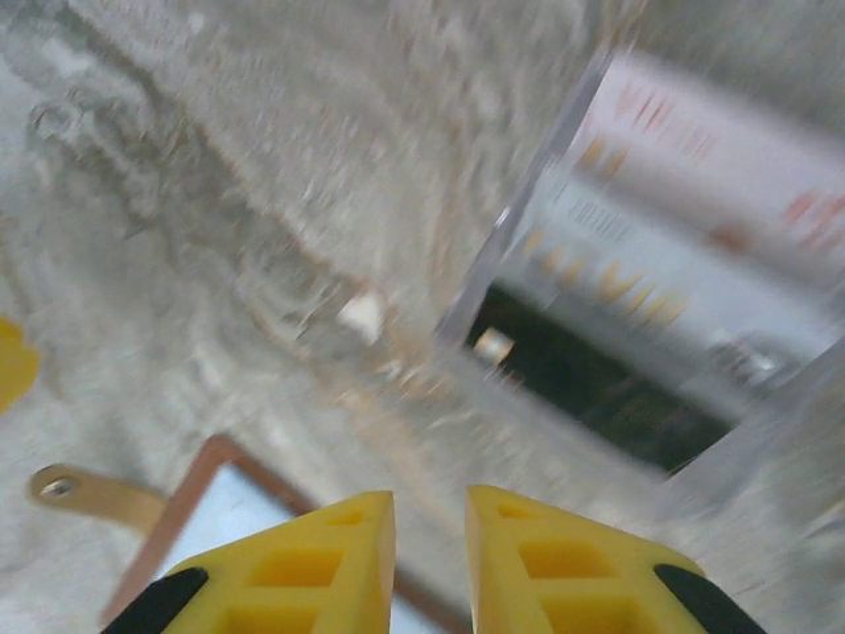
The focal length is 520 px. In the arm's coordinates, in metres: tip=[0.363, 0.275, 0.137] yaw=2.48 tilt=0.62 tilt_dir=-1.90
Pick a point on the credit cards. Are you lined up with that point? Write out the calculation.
Credit cards: pixel (687, 213)
Spot straight below the gripper: (497, 443)
Error right in the image ~ 0.065 m
Error up in the image ~ 0.074 m
Image right, in the arm's axes = (cos(yaw), sin(yaw)) = (cos(2.48), sin(2.48)) = (-0.789, 0.614)
Image up, in the arm's axes = (-sin(yaw), cos(yaw)) = (-0.614, -0.789)
Move = error right * image right + error up * image up = 0.065 * (-0.789, 0.614) + 0.074 * (-0.614, -0.789) = (-0.097, -0.018) m
Goal = tip + move = (0.363, 0.275) + (-0.097, -0.018) = (0.266, 0.257) m
Length of the move = sqrt((-0.097)**2 + (-0.018)**2) = 0.099 m
Lined up (within 0.02 m)? 0.099 >= 0.02, so no
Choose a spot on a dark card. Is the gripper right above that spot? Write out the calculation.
Dark card: pixel (594, 383)
Spot straight below the gripper: (497, 443)
Error right in the image ~ 0.037 m
Error up in the image ~ 0.022 m
Image right, in the arm's axes = (cos(yaw), sin(yaw)) = (cos(2.48), sin(2.48)) = (-0.789, 0.614)
Image up, in the arm's axes = (-sin(yaw), cos(yaw)) = (-0.614, -0.789)
Move = error right * image right + error up * image up = 0.037 * (-0.789, 0.614) + 0.022 * (-0.614, -0.789) = (-0.043, 0.005) m
Goal = tip + move = (0.363, 0.275) + (-0.043, 0.005) = (0.320, 0.280) m
Length of the move = sqrt((-0.043)**2 + 0.005**2) = 0.043 m
Lined up (within 0.02 m)? 0.043 >= 0.02, so no
